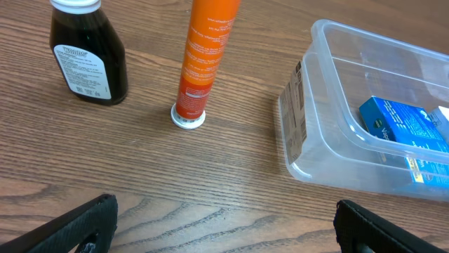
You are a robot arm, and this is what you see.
the container at (360, 65) offset from fingertips - right 14.6 cm / up 2.4 cm / forward 17.7 cm
the tube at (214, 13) lateral displacement relative to the gripper - left 0.5 cm
measured depth of the dark bottle - 15.7 cm
pre-approach TCP alignment for the dark bottle - left 9.6 cm / up 5.4 cm
TCP approach distance the printed label at (292, 95) - 14.8 cm
the tube vertical displacement from end effector boresight, wrist camera - up 7.4 cm
fingertips to the tube along approach axis - 7.3 cm
the printed label at (292, 95) left or right of hand - right
